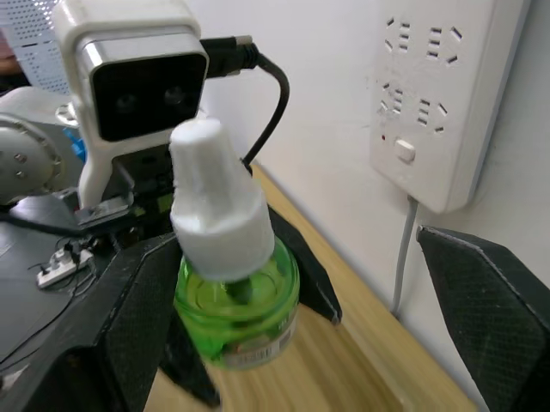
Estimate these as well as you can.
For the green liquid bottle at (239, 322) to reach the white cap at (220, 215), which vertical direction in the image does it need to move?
up
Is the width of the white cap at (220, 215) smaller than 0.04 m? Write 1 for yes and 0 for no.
1
